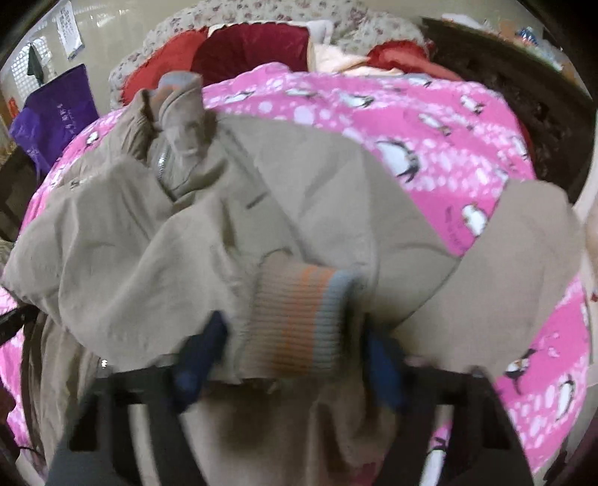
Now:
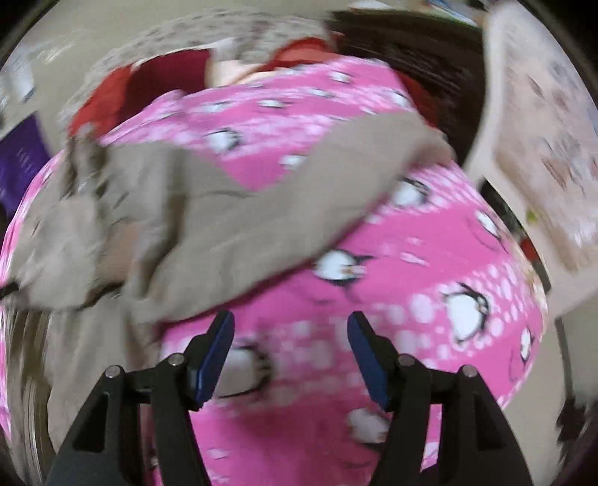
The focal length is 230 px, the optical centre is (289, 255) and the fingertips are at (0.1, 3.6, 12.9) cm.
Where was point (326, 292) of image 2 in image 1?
[504, 383]
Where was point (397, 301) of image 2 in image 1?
[540, 391]
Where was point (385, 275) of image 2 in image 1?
[538, 368]
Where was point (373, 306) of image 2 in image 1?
[528, 396]
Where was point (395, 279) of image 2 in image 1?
[542, 371]
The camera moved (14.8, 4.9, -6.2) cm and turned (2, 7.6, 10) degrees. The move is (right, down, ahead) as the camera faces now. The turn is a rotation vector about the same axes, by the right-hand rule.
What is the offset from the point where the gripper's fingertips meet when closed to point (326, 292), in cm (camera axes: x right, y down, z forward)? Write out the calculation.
Match in image 1: (504, 383)
Lens distortion: too large to triangulate
Estimated depth ≈ 18.3 cm
Right of the camera ≈ 3.1 cm
Down from the camera ≈ 3.0 cm
From the fingertips = (right, down, depth) - fingertips = (3.1, 3.0, 18.3) - (0.1, 3.6, 12.9) = (3.0, -0.6, 5.4) cm
Between the fingers? no
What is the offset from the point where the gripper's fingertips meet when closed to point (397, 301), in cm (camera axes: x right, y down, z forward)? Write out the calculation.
Match in image 1: (540, 391)
Lens distortion: too large to triangulate
Estimated depth ≈ 16.2 cm
Right of the camera ≈ 8.5 cm
Down from the camera ≈ 3.6 cm
From the fingertips = (right, down, depth) - fingertips = (8.5, 3.6, 16.2) - (0.1, 3.6, 12.9) = (8.4, 0.0, 3.3) cm
Between the fingers? no
